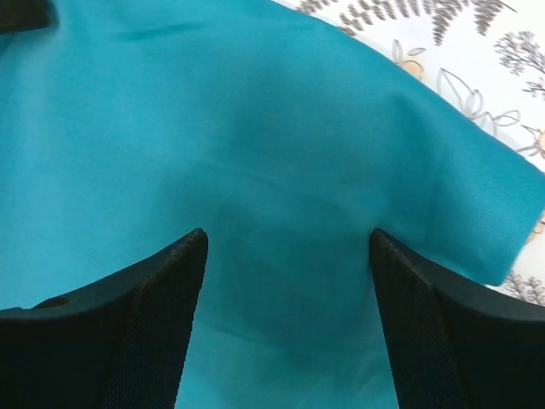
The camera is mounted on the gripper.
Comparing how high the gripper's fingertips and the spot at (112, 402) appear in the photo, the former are higher.
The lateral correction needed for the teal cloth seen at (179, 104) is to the left.
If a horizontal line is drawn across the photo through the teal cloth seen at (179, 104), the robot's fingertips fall below it.
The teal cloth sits 6.3 inches from the camera.
